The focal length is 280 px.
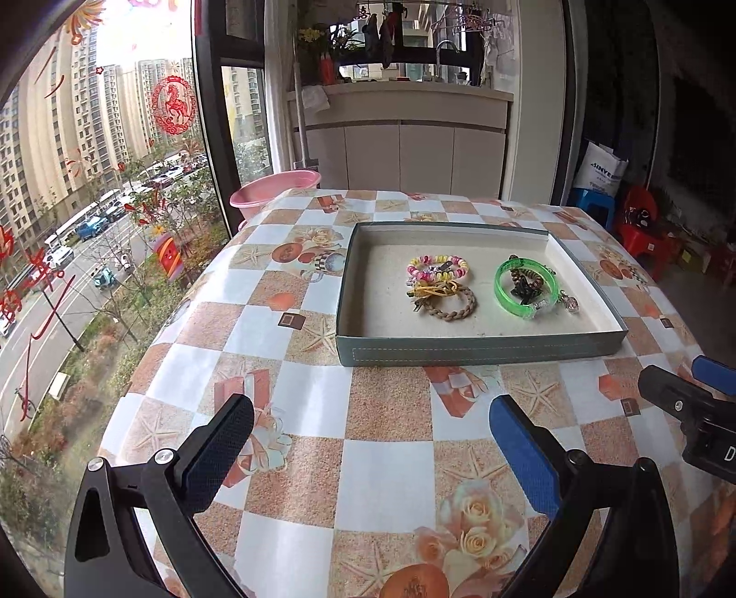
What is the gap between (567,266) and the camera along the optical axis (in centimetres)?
31.4

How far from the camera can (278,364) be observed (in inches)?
9.36

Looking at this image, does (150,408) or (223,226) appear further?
(223,226)

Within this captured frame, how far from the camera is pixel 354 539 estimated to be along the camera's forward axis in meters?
0.135

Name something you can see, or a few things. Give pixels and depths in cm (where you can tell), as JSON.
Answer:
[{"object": "grey-green tray", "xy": [478, 352], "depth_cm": 21.8}, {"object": "green bangle", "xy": [524, 281]}, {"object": "braided brown bracelet", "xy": [453, 306]}, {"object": "pink-and-yellow bead bracelet", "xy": [437, 267]}, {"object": "pink basin", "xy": [276, 191]}]

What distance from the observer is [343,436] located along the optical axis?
0.623ft

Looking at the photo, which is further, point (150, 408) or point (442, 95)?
point (442, 95)

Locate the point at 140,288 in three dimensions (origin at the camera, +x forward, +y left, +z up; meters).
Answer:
(0.686, 0.739, 0.085)

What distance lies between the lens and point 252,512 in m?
0.143

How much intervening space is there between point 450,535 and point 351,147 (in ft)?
5.221

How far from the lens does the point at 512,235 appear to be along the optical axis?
362 millimetres

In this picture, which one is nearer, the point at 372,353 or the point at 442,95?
the point at 372,353

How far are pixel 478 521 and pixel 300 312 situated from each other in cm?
24.5

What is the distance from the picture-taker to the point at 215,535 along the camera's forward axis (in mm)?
125

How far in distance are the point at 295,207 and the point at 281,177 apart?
2.736ft

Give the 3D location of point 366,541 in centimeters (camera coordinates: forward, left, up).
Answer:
(13.4, 0.3, -13.9)

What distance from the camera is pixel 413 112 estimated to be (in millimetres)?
1166

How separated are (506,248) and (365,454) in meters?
0.340
